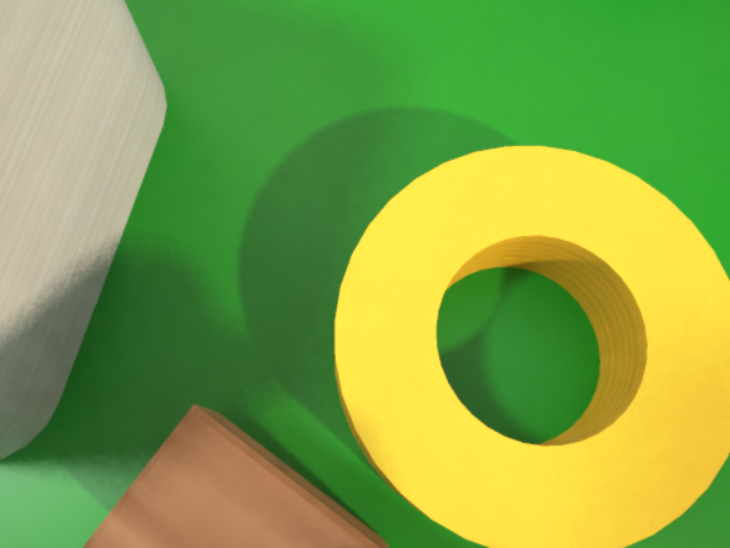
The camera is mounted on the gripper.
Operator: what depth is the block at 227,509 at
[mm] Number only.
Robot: 92
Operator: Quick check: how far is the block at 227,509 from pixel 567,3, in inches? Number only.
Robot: 4.6
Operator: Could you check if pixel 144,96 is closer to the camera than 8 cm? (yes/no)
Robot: No
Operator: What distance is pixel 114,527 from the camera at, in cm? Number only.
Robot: 9.1
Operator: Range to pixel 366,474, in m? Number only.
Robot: 0.117
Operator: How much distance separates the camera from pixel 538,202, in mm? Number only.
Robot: 110
